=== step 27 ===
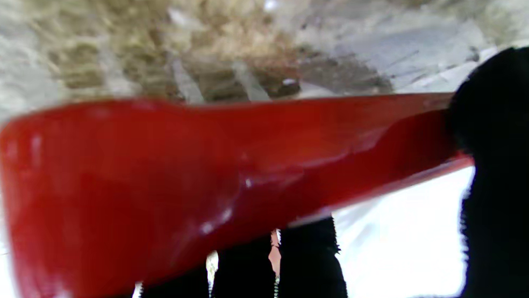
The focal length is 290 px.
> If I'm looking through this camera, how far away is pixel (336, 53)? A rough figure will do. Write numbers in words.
Eighty-seven millimetres.
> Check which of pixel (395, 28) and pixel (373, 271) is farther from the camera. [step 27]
Pixel (373, 271).
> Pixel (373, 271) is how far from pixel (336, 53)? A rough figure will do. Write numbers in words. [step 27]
Five hundred sixteen millimetres.
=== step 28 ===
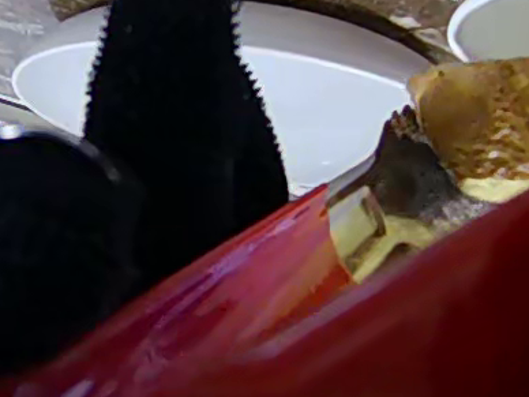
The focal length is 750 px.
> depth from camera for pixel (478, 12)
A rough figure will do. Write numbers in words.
Two hundred nineteen millimetres.
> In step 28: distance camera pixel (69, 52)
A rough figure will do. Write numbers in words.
Three hundred sixty millimetres.
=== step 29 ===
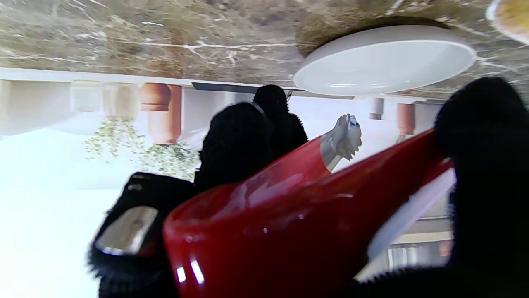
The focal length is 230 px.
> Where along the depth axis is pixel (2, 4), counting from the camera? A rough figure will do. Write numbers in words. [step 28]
Three hundred eighty-three millimetres.
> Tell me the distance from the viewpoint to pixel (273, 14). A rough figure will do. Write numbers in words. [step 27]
Sixty-two millimetres.
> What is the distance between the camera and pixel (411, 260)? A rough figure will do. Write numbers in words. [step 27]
Five hundred seventeen millimetres.
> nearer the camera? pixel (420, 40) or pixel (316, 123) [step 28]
Pixel (420, 40).
